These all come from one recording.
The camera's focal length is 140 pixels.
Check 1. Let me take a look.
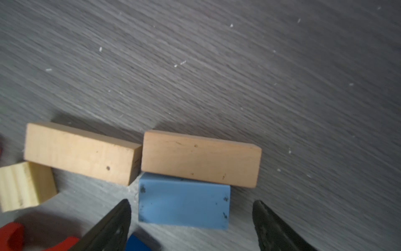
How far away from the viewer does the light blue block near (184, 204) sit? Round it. Approximately 9cm.
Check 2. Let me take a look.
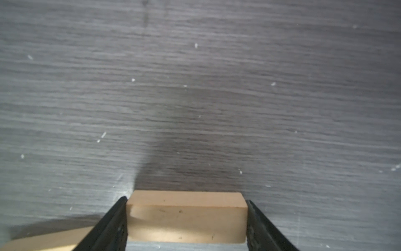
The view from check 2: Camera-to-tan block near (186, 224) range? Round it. Close to 8cm.
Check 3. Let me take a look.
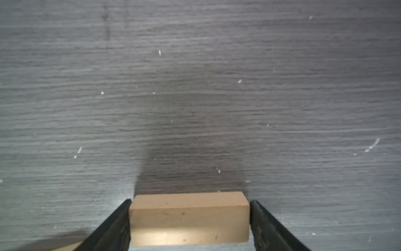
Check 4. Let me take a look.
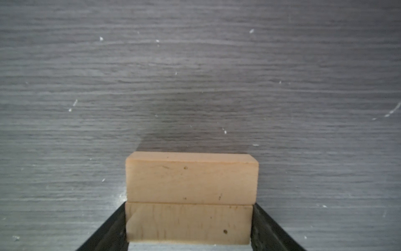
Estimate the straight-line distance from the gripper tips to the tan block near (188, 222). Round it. 2cm away.
